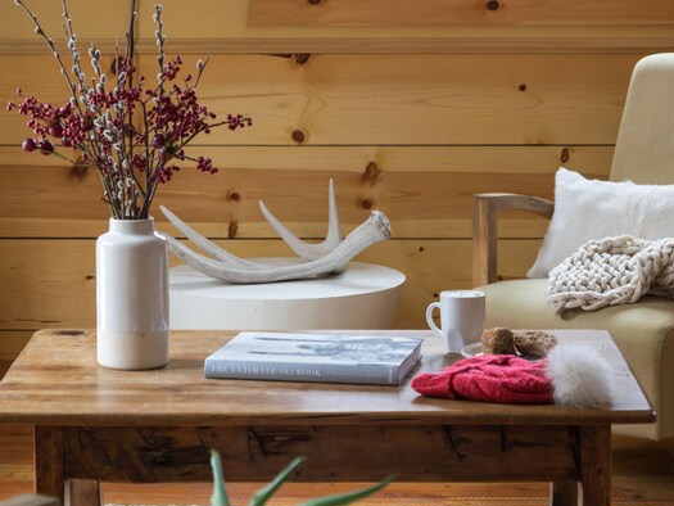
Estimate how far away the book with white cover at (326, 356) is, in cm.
193.9
